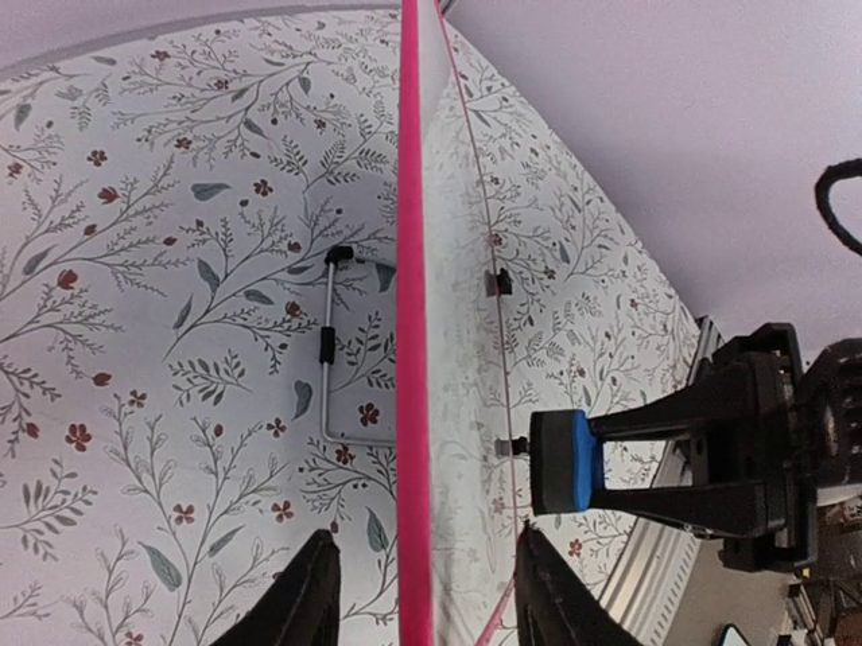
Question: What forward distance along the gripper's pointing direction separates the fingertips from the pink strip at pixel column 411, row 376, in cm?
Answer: 1.7cm

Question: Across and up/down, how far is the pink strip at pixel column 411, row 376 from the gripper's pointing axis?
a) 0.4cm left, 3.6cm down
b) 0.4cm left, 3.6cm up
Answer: b

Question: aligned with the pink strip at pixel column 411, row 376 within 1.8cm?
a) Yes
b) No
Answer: b

